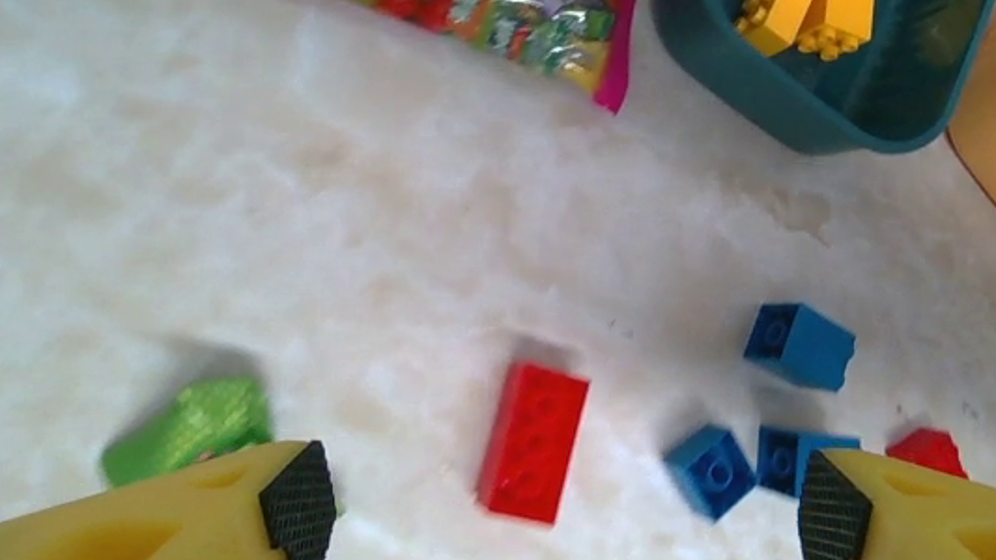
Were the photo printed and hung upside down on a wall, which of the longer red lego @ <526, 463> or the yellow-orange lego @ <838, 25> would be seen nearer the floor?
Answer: the yellow-orange lego
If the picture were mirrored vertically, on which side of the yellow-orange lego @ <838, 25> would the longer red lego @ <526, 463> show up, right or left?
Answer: left
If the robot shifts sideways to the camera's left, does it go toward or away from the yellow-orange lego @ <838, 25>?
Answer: away from
